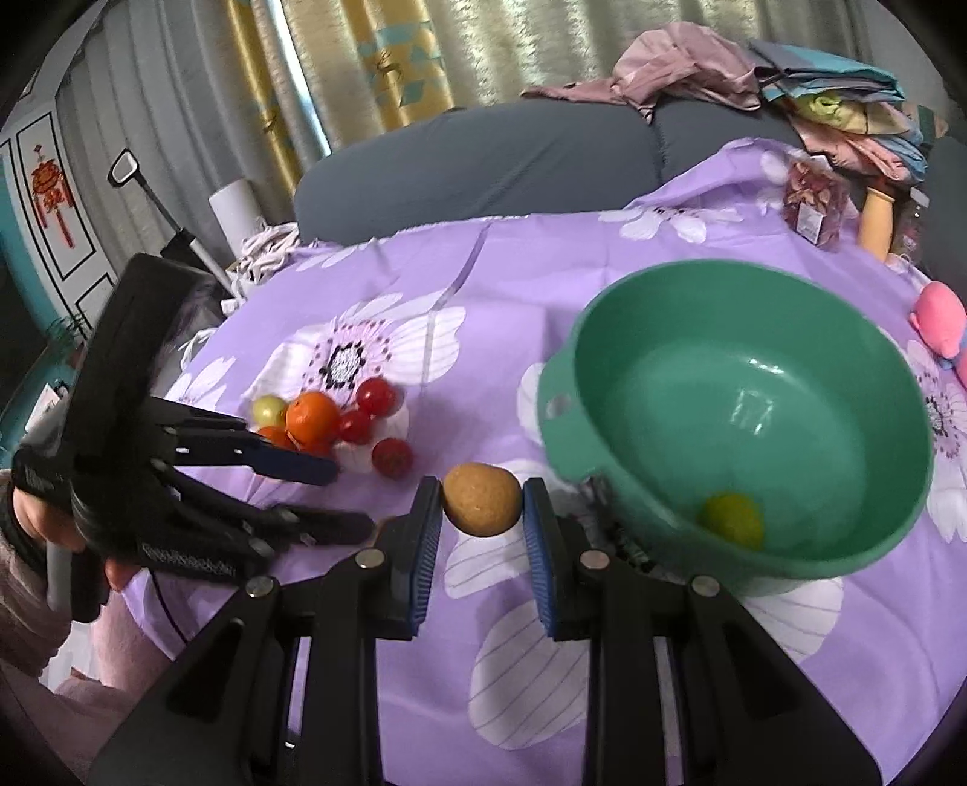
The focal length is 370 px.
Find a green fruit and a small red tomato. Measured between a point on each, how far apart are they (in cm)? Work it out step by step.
Green fruit: at (266, 407), depth ≈ 28.7 cm
Small red tomato: at (391, 454), depth ≈ 22.7 cm
Offset across the image ≈ 13.6 cm
Depth offset = 28.7 − 22.7 = 6.0 cm
Straight-line distance = √(offset across the image² + depth offset²) = √(13.6² + 6.0²) = 14.9 cm
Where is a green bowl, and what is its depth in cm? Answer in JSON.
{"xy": [700, 380], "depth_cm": 22.4}
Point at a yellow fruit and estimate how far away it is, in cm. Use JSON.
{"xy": [733, 517], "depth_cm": 13.1}
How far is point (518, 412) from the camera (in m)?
0.216
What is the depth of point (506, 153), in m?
0.538
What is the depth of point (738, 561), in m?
0.084
